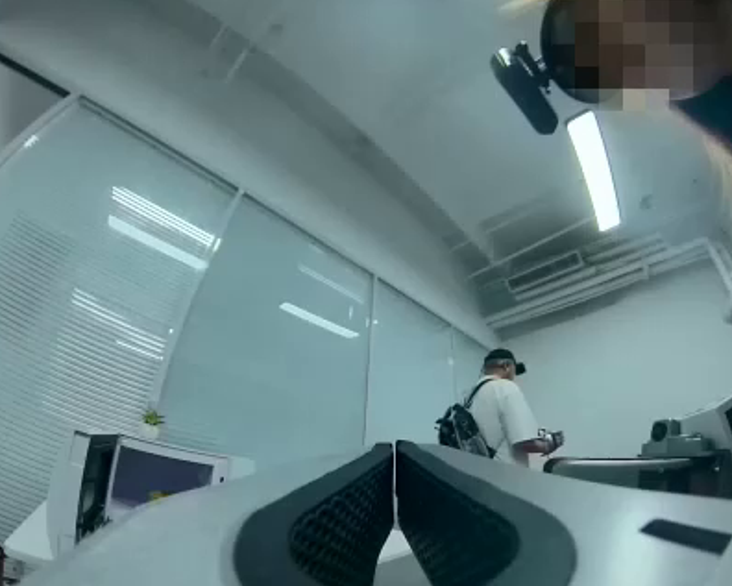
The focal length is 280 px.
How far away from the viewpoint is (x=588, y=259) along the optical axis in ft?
8.59

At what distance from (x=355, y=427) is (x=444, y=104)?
7.738ft

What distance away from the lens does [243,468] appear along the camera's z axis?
0.74 metres

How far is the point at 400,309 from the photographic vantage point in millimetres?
2198

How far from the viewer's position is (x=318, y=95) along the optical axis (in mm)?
1904

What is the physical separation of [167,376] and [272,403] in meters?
0.48

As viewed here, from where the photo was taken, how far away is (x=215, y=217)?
4.443ft

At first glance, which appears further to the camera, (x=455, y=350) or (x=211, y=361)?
(x=455, y=350)

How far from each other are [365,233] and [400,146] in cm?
82.9

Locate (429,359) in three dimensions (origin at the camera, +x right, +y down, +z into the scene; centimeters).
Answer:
(52.8, 55.4, 224.0)

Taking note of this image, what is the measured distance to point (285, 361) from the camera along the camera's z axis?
1.35 meters

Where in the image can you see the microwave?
(130,487)

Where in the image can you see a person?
(505, 407)

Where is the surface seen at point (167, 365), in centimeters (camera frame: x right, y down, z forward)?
(-78.6, 27.5, 96.5)

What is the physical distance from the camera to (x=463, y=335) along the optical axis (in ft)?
9.31

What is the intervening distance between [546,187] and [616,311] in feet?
5.78

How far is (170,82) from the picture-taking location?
1.33 m

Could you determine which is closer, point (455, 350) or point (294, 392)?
point (294, 392)

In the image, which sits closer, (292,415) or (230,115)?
(292,415)
